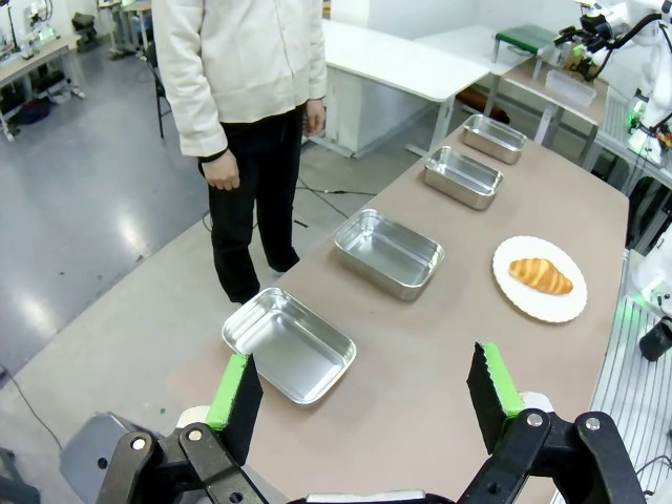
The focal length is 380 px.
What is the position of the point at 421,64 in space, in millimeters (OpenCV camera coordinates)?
(372, -837, 1479)

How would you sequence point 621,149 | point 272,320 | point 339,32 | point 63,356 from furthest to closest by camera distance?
point 339,32 → point 63,356 → point 621,149 → point 272,320

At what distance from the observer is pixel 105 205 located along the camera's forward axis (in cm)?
207.6

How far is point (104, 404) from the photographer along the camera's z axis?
1.303 metres

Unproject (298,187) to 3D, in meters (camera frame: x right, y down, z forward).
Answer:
(-0.220, -0.417, 2.231)

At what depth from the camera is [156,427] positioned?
127.8 cm

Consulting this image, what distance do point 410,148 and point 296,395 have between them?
2.284 meters

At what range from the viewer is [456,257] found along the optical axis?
0.741m

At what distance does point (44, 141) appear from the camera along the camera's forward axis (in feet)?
8.544

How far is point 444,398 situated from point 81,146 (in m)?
3.197

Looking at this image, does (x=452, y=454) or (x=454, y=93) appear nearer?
(x=452, y=454)

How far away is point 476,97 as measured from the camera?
278.5cm

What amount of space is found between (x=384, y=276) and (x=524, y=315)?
0.286m

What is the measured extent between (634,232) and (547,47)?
4.362 ft

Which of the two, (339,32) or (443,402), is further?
(339,32)

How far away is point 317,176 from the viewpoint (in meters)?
2.311

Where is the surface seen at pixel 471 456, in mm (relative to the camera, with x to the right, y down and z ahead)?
(201, 293, 485)

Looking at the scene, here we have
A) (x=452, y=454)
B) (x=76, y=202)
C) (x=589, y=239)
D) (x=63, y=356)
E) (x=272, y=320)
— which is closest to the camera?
(x=452, y=454)

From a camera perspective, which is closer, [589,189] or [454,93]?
[589,189]

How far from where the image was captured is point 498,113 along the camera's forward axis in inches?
106.15

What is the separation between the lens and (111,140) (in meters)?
2.574

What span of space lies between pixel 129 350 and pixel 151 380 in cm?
19.4

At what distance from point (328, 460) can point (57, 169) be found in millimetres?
2976
